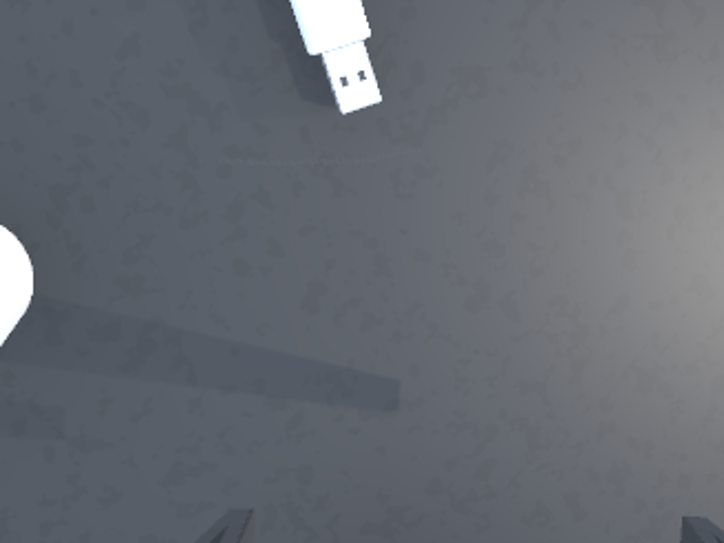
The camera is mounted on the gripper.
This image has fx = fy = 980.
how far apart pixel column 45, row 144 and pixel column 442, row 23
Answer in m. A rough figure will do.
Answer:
I'd say 0.08 metres.
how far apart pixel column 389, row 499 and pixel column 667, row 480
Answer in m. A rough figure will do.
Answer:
I'd say 0.07 metres.
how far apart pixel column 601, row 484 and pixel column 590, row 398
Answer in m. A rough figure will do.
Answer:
I'd say 0.02 metres.
